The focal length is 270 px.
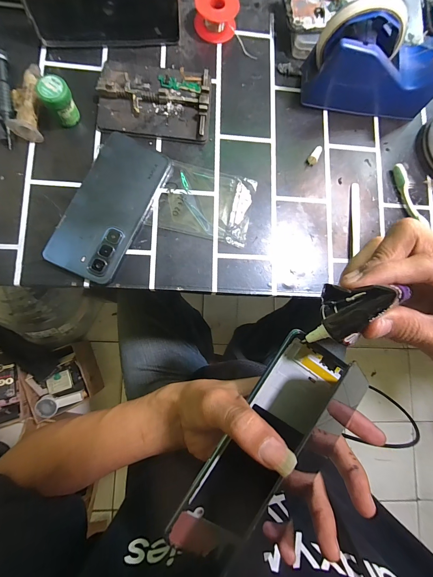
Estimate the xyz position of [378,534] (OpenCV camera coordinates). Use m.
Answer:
(0.163, 0.248, 0.271)

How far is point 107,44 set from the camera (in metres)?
0.334

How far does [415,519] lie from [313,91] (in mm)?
1497

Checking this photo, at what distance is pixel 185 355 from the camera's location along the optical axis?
1.758 feet

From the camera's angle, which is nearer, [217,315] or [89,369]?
[89,369]

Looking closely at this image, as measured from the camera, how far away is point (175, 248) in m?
0.308

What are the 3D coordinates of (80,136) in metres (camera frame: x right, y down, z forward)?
(-0.162, -0.180, 0.319)

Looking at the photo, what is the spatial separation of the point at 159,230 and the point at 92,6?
32.5 cm

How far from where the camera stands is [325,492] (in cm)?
18.7

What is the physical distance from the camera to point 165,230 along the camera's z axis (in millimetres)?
311

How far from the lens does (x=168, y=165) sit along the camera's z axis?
31.4 centimetres

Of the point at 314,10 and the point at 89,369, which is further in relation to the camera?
the point at 89,369

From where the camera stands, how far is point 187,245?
310mm

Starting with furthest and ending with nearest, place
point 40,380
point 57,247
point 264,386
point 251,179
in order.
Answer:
1. point 40,380
2. point 251,179
3. point 57,247
4. point 264,386

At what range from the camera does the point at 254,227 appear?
321 millimetres

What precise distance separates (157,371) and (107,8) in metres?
0.547

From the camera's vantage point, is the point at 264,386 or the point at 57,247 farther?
the point at 57,247

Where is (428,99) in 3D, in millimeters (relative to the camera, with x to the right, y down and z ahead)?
(261, -234, 331)

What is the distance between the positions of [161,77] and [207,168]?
123mm

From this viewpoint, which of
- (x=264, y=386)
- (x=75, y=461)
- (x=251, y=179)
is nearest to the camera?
(x=264, y=386)

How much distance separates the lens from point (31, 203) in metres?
0.297

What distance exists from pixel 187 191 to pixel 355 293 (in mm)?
238

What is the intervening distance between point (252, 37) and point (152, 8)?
5.42 inches
